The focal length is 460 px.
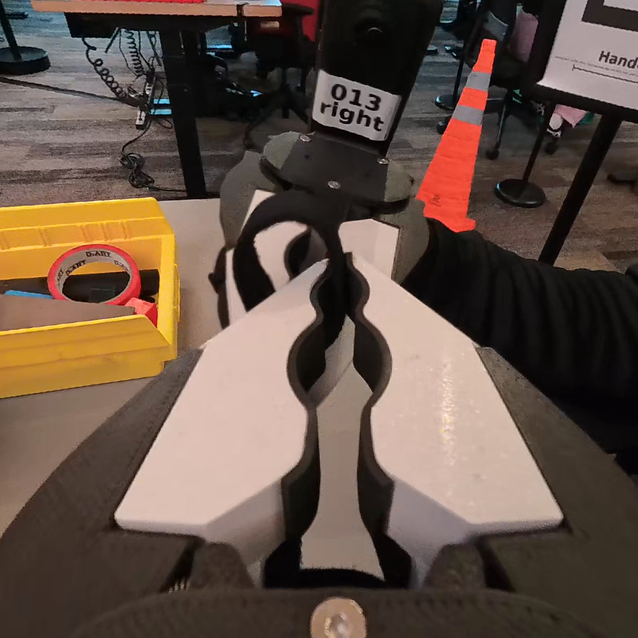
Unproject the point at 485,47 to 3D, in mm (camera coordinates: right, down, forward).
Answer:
(610, -986, 1614)

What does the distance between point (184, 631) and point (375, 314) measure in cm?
7.0

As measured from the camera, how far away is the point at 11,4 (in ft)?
14.598

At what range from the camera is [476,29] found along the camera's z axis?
2535 mm

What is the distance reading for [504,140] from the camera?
2704 mm

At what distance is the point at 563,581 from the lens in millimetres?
56

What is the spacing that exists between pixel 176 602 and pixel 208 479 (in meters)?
0.019

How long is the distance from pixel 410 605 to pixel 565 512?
28 mm

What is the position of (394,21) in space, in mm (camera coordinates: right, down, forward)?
(31, -117, 178)

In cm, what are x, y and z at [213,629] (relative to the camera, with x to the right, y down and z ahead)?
(-1.1, 3.3, 5.0)

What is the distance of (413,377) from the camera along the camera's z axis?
0.287 ft

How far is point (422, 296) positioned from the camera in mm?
336

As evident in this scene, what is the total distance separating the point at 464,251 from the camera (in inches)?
13.74

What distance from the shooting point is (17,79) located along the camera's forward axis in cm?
308.6

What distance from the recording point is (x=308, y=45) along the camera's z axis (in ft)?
7.208
